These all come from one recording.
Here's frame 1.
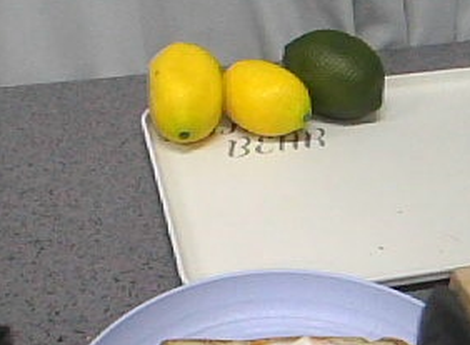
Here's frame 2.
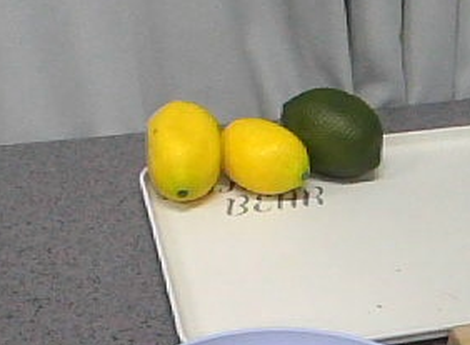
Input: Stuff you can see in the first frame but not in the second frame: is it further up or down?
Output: Down
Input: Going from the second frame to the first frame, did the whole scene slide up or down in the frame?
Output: Up
